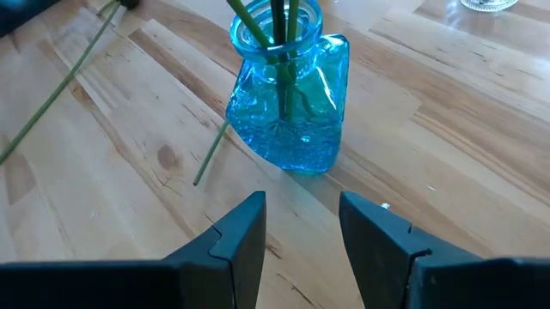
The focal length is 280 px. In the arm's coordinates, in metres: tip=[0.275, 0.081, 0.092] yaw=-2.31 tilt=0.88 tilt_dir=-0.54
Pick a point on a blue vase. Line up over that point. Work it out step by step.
Blue vase: pixel (288, 95)
Where the gripper would land: (330, 250)
Error right in the picture ≈ -0.009 m
Error up in the picture ≈ 0.066 m
Picture right, in the arm's axes = (cos(yaw), sin(yaw)) = (cos(-2.31), sin(-2.31)) = (-0.674, -0.739)
Picture up, in the arm's axes = (-sin(yaw), cos(yaw)) = (0.739, -0.674)
Move = error right * picture right + error up * picture up = -0.009 * (-0.674, -0.739) + 0.066 * (0.739, -0.674) = (0.055, -0.038) m
Goal = tip + move = (0.275, 0.081) + (0.055, -0.038) = (0.330, 0.043) m
Distance to move = sqrt(0.055^2 + (-0.038)^2) = 0.067 m
Lined up before moving (within 0.02 m)? 0.067 >= 0.02, so no
